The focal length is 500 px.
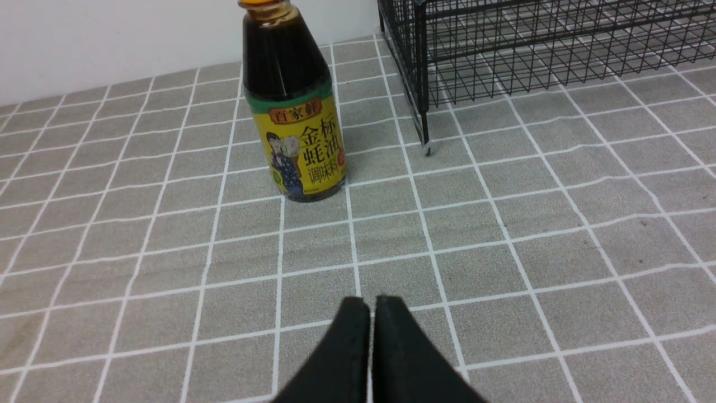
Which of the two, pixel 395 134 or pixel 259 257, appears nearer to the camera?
pixel 259 257

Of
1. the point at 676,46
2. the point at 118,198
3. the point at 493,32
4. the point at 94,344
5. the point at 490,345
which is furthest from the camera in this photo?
the point at 493,32

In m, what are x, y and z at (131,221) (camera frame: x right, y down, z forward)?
(-0.169, 0.010, 0.374)

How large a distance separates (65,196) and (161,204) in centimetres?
8.9

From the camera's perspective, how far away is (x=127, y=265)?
340 millimetres

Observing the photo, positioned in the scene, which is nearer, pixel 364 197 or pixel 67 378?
pixel 67 378

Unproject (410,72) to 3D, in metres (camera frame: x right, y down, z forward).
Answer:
(0.039, -0.106, 0.394)

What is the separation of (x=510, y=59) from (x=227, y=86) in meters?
0.281

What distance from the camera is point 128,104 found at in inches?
20.19

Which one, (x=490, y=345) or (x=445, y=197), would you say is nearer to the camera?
(x=490, y=345)

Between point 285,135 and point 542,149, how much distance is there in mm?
192

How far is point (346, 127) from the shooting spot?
17.12 inches

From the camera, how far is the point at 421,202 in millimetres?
352

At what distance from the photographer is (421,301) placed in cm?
28.9

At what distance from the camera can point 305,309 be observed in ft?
0.967

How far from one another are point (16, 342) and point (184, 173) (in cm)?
16.7

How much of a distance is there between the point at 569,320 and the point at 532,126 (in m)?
0.184

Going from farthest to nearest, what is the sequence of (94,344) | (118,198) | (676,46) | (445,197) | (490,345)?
(676,46)
(118,198)
(445,197)
(94,344)
(490,345)

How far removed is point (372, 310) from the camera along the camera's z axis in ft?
0.916

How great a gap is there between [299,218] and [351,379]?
0.912 feet

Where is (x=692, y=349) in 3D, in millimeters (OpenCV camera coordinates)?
(162, 69, 247)

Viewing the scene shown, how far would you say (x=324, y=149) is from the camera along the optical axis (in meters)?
0.340

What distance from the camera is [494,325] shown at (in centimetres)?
27.1
